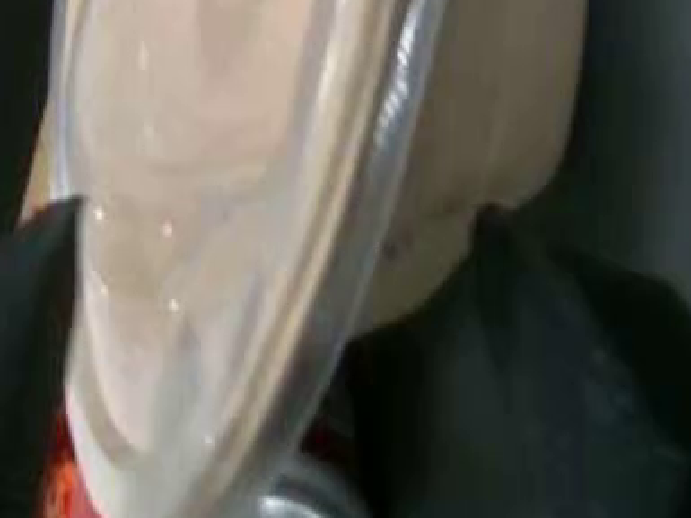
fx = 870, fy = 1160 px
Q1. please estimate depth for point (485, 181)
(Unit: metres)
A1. Depth: 0.146 metres.

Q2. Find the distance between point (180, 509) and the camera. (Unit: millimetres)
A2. Depth: 124 millimetres.

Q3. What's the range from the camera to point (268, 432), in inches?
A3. Estimated at 4.7 inches.

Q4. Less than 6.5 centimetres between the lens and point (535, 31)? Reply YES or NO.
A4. NO

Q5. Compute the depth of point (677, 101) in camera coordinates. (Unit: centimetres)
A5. I'd say 13.4 centimetres.

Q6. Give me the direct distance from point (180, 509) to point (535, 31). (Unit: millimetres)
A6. It comes to 78 millimetres.

